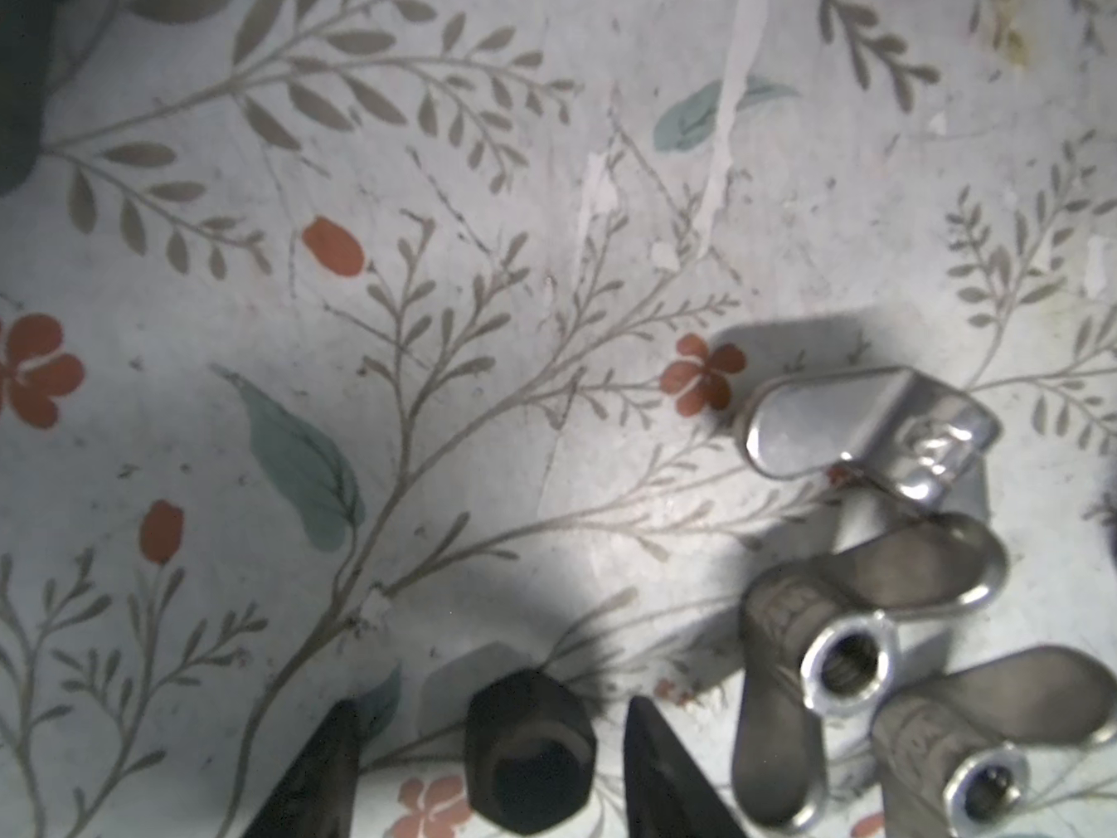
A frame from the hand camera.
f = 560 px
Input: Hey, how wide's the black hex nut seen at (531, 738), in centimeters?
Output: It measures about 2cm.
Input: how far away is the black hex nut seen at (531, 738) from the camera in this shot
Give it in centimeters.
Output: It's 9cm away.
